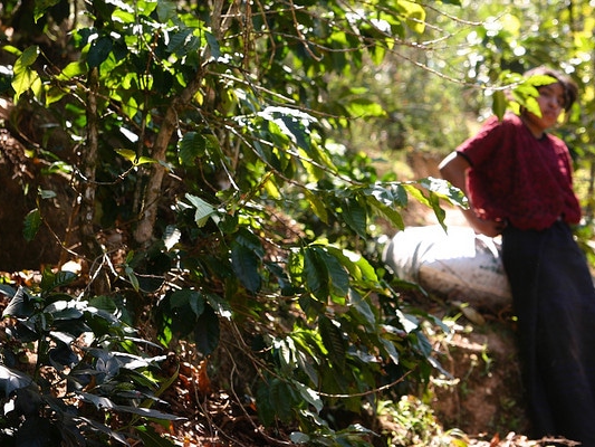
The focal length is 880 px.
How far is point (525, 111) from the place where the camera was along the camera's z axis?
434 centimetres

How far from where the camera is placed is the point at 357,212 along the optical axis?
8.29 ft

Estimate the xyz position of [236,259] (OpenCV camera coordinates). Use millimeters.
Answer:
(-174, 103, 2484)

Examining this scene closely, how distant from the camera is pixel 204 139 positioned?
2.56 meters

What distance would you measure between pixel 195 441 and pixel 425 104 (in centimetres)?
552

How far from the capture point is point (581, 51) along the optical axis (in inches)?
215

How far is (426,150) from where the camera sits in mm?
7547

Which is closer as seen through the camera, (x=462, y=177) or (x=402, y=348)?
(x=402, y=348)

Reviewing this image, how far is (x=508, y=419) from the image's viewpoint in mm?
4157

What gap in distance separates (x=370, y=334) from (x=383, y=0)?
1308 millimetres

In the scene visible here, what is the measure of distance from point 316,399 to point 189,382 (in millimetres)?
703

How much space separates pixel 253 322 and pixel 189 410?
370mm

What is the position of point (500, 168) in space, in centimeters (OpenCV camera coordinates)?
(98, -27, 424)

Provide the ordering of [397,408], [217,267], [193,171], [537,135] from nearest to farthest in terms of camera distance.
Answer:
[217,267], [193,171], [397,408], [537,135]

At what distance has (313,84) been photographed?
12.8 feet

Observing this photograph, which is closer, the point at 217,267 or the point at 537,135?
the point at 217,267

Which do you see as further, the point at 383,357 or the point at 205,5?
the point at 205,5

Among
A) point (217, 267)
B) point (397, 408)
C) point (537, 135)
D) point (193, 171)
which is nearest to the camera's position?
point (217, 267)

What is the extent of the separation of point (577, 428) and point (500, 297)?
787 millimetres

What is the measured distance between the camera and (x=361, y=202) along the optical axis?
99.7 inches

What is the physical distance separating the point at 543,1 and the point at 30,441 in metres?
6.77

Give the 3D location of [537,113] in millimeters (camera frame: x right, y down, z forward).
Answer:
(847, -388, 3083)

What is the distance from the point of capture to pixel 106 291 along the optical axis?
8.80ft
